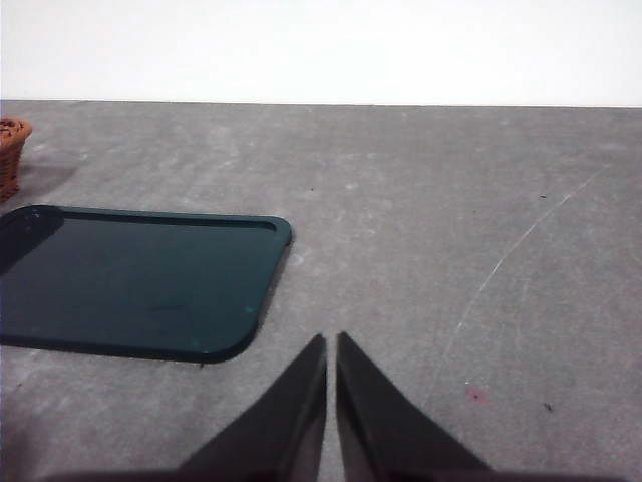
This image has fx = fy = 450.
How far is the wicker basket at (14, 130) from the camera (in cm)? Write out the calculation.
Physical size ≈ 7.5 cm
Edge pixels: (16, 118), (16, 192)
Size in pixels = 192 - 118 = 74 px
Depth = focal length * physical size / size in pixels = 450 * 7.5 / 74 = 45.6 cm
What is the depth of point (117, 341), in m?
0.28
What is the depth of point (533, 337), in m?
0.28
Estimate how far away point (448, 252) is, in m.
0.36
